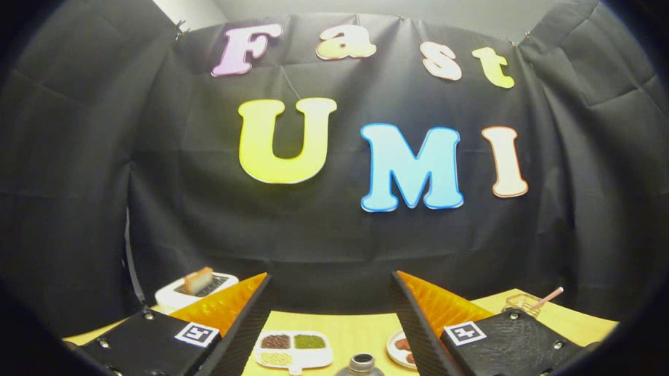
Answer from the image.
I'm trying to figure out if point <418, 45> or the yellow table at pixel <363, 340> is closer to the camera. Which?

Closer: the yellow table at pixel <363, 340>

